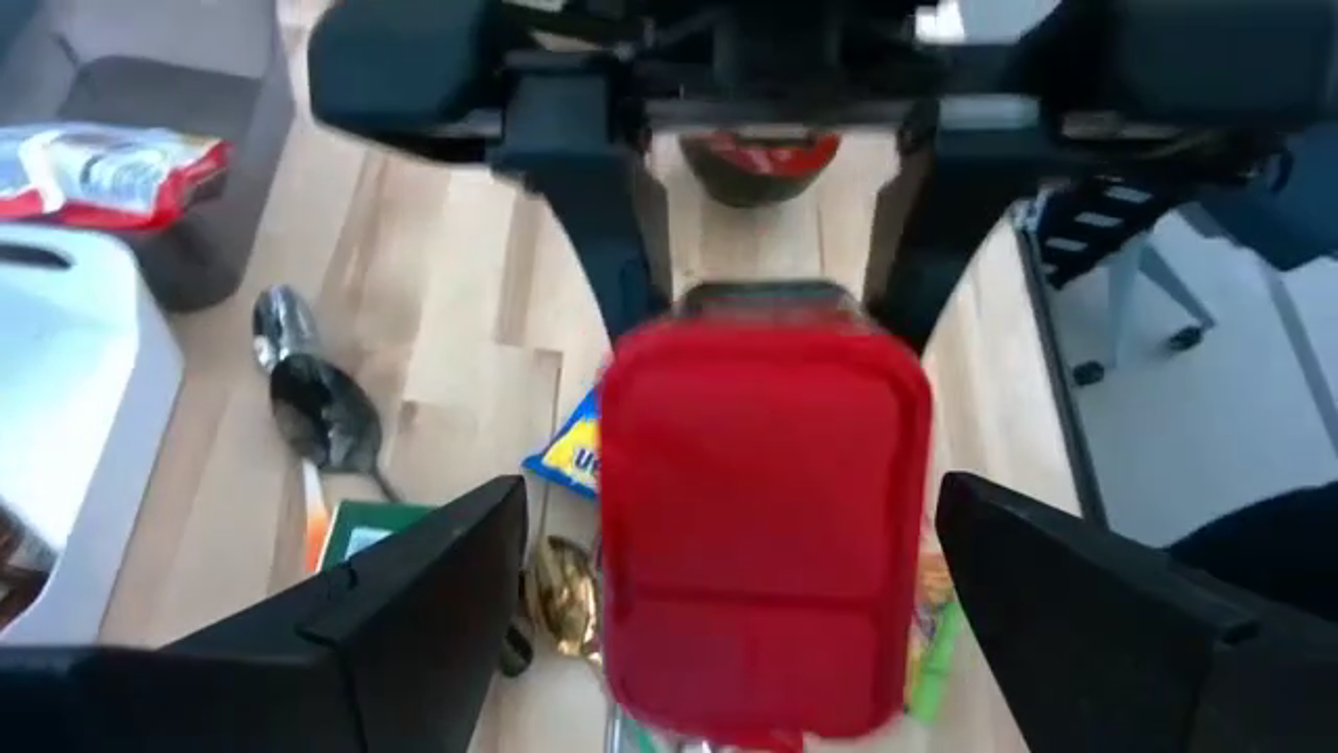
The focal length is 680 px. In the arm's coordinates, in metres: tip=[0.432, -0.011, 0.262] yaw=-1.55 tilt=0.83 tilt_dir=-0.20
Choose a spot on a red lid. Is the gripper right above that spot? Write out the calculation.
Red lid: pixel (764, 521)
Going straight down, the gripper lands at: (737, 501)
Offset right in the image ≈ 0.001 m
Offset up in the image ≈ -0.006 m
Image right, in the arm's axes = (cos(yaw), sin(yaw)) = (cos(-1.55), sin(-1.55)) = (0.021, -1.000)
Image up, in the arm's axes = (-sin(yaw), cos(yaw)) = (1.000, 0.021)
Move = offset right · image right + offset up · image up = 0.001 · (0.021, -1.000) + (-0.006) · (1.000, 0.021) = (-0.006, -0.001) m
Goal = tip + move = (0.432, -0.011) + (-0.006, -0.001) = (0.426, -0.012) m
Length of the move = √((-0.006)² + (-0.001)²) = 0.006 m
Lined up (within 0.02 m)? 0.006 < 0.02, so yes
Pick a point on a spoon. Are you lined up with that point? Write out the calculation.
Spoon: pixel (314, 398)
Going straight down, the gripper lands at: (737, 501)
Offset right in the image ≈ -0.143 m
Offset up in the image ≈ 0.114 m
Image right, in the arm's axes = (cos(yaw), sin(yaw)) = (cos(-1.55), sin(-1.55)) = (0.021, -1.000)
Image up, in the arm's axes = (-sin(yaw), cos(yaw)) = (1.000, 0.021)
Move = offset right · image right + offset up · image up = -0.143 · (0.021, -1.000) + 0.114 · (1.000, 0.021) = (0.111, 0.145) m
Goal = tip + move = (0.432, -0.011) + (0.111, 0.145) = (0.543, 0.134) m
Length of the move = √(0.111² + 0.145²) = 0.183 m
Lined up (within 0.02 m)? 0.183 ≥ 0.02, so no
